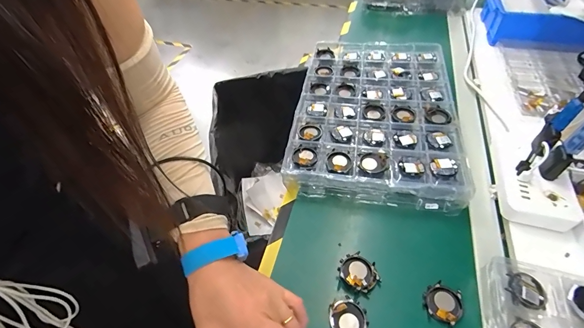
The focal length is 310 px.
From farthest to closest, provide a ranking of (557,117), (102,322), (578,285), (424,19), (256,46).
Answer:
(256,46)
(424,19)
(557,117)
(578,285)
(102,322)

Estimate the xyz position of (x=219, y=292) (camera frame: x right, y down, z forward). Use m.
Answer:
(-0.064, 0.115, 0.279)

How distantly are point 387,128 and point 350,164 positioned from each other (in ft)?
0.386

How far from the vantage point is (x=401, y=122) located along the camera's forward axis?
1.962 feet

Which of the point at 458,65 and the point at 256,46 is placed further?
the point at 256,46

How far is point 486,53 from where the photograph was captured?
2.603ft

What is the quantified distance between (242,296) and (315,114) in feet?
1.405

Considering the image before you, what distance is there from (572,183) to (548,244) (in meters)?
0.112

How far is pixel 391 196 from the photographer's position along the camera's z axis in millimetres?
511

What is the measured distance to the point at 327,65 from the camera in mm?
749

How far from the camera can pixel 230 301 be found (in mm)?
273

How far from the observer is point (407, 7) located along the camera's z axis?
3.320ft

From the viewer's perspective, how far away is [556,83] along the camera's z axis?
68.4 cm

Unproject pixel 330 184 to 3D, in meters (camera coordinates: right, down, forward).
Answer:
(0.065, 0.035, 0.527)

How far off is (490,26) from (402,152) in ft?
1.860

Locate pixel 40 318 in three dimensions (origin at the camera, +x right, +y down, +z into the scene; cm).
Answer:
(-23.1, 14.2, 28.8)

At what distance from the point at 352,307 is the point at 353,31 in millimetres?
947

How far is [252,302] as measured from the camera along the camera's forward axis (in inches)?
10.73

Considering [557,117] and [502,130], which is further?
[502,130]

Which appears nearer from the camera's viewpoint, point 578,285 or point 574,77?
point 578,285

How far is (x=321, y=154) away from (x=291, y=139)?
66 millimetres

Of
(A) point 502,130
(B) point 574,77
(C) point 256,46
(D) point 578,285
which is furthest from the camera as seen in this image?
(C) point 256,46

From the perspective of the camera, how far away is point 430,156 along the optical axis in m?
0.527
